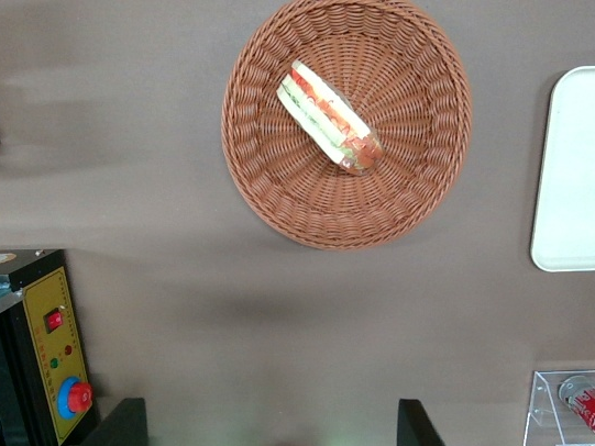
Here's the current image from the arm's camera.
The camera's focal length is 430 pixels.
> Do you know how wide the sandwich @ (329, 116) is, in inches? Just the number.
2.0
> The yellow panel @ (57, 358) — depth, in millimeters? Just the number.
584
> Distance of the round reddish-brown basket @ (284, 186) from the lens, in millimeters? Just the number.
565
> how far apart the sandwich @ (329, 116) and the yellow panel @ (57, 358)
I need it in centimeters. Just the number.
48.4
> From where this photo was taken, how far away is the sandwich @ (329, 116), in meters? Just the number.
0.453
